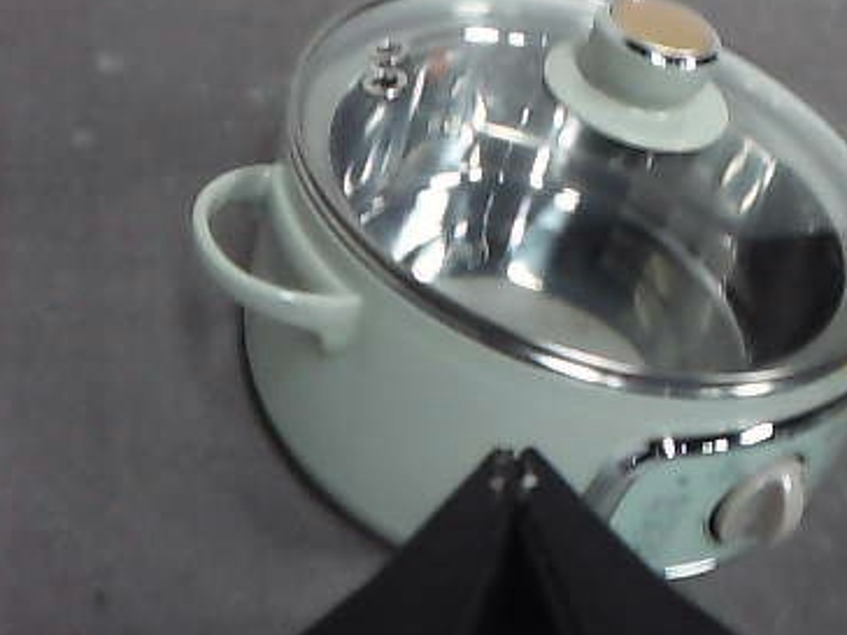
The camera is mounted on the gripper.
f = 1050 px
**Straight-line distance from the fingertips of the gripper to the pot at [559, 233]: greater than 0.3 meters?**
Yep

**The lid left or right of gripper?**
Left

